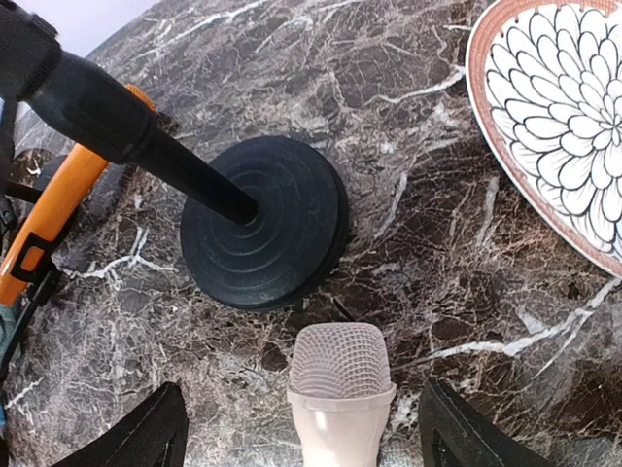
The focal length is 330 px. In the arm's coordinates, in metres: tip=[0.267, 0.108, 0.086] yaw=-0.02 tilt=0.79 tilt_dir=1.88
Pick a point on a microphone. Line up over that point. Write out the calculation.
Microphone: pixel (342, 389)
Going straight down, the gripper lands at: (328, 387)
Error right in the image ≈ 0.005 m
Error up in the image ≈ -0.001 m
Image right, in the arm's axes = (cos(yaw), sin(yaw)) = (cos(-0.02), sin(-0.02)) = (1.000, -0.020)
Image up, in the arm's axes = (-sin(yaw), cos(yaw)) = (0.020, 1.000)
Move = error right × image right + error up × image up = 0.005 × (1.000, -0.020) + (-0.001) × (0.020, 1.000) = (0.005, -0.001) m
New position = tip + move = (0.267, 0.108) + (0.005, -0.001) = (0.272, 0.107) m
Length of the move = √(0.005² + (-0.001)²) = 0.005 m
Lined up already (within 0.02 m)? 0.005 < 0.02, so yes
